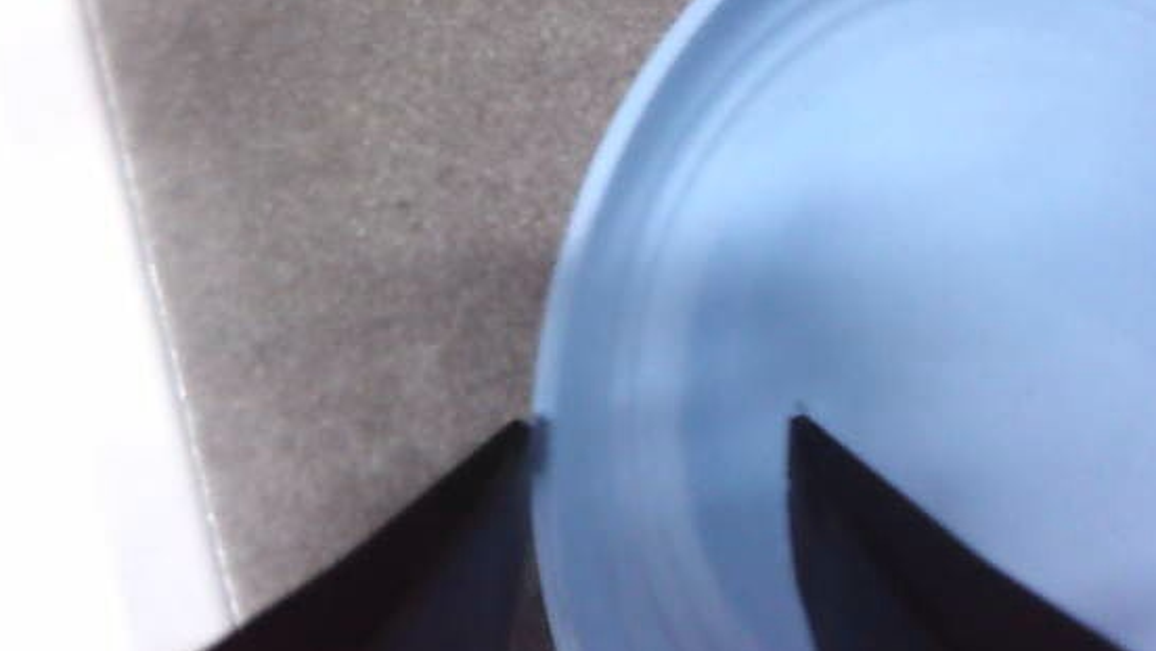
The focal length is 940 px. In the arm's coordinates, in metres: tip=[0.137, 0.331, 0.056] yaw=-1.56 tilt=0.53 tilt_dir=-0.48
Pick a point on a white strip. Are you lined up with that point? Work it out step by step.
White strip: at (57, 354)
Where the gripper would land: (619, 428)
Offset right in the picture: about -0.080 m
Offset up in the picture: about 0.011 m
Picture right, in the arm's axes = (cos(yaw), sin(yaw)) = (cos(-1.56), sin(-1.56)) = (0.011, -1.000)
Picture up, in the arm's axes = (-sin(yaw), cos(yaw)) = (1.000, 0.011)
Move = offset right * picture right + offset up * picture up = -0.080 * (0.011, -1.000) + 0.011 * (1.000, 0.011) = (0.010, 0.080) m
Target = tip + move = (0.137, 0.331) + (0.010, 0.080) = (0.147, 0.411) m
Length of the move = sqrt(0.010^2 + 0.080^2) = 0.081 m
Lined up (within 0.02 m)? 0.081 >= 0.02, so no
